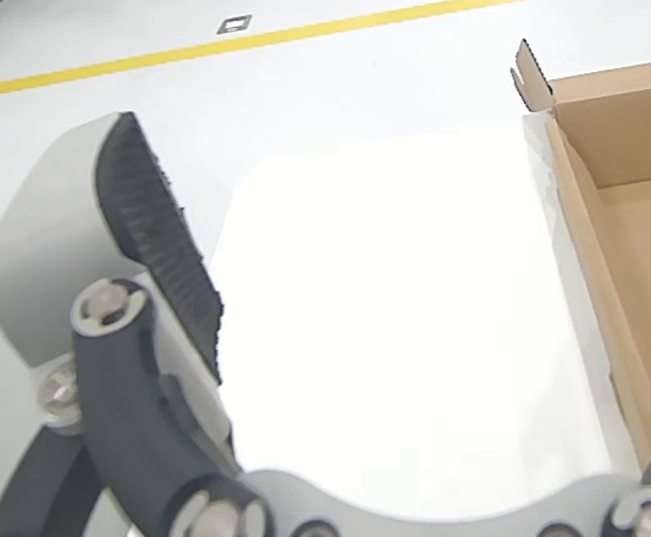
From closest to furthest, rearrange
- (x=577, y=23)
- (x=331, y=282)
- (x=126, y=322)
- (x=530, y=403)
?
1. (x=126, y=322)
2. (x=530, y=403)
3. (x=331, y=282)
4. (x=577, y=23)

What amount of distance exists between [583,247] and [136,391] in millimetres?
245

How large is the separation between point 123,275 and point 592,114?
0.338 meters

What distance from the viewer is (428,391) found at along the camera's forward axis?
340 mm

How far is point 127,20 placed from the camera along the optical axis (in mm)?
2539

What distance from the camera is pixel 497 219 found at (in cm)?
39.6

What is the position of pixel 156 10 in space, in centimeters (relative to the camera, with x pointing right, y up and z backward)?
(-74.4, 110.9, -252.4)

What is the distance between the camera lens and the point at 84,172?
97 millimetres

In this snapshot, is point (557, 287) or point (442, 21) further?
point (442, 21)

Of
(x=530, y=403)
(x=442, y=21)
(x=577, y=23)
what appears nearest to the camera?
(x=530, y=403)

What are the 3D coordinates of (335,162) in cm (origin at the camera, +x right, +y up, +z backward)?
(0.7, 8.5, -47.8)

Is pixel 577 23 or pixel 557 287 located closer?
pixel 557 287

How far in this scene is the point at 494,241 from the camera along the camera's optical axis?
1.266 feet

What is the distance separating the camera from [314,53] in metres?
1.946

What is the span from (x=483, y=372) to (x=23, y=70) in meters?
2.674

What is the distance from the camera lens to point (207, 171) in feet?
5.585

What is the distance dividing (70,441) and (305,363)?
0.285 metres

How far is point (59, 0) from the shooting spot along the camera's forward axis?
2914 millimetres

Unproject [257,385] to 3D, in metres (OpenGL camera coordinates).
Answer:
(-0.039, -0.067, -0.377)

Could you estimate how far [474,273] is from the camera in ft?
1.235

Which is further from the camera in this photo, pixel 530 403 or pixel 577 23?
pixel 577 23

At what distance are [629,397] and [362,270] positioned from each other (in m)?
0.206

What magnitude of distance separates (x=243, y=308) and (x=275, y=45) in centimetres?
182.9
